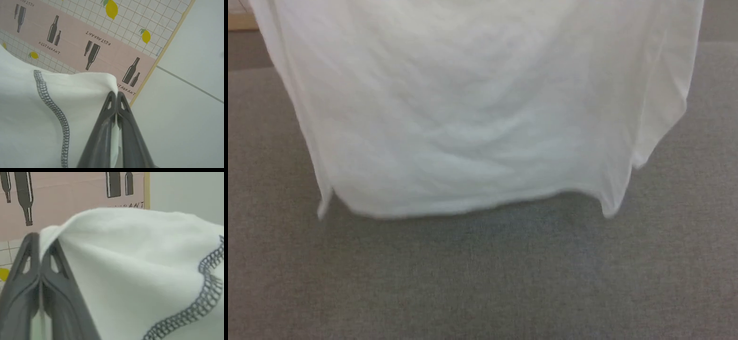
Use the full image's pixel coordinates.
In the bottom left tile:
From where the picture was taken, the spot at pixel (81, 199) is about 30.4 inches away.
In camera coordinates, the spot at pixel (15, 213) has a depth of 27.5 inches.
The spot at pixel (45, 206) sits 28.8 inches from the camera.
The distance from the camera to the spot at pixel (128, 184) is 32.2 inches.
The z-distance from the camera to the spot at pixel (3, 194) is 26.1 inches.
The picture puts the spot at pixel (11, 210) at a depth of 27.2 inches.
